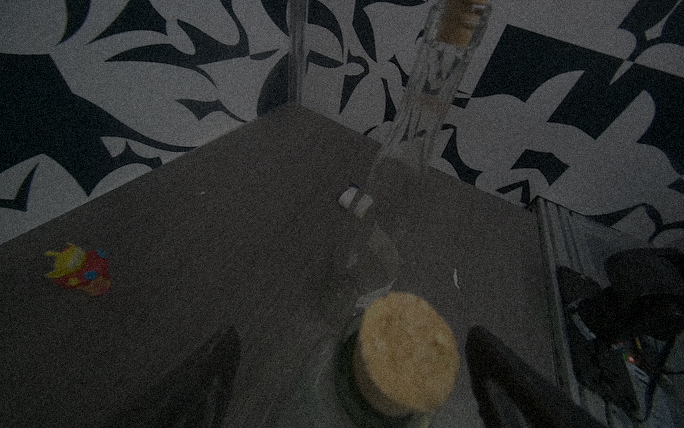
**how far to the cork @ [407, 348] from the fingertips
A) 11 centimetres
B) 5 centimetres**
B

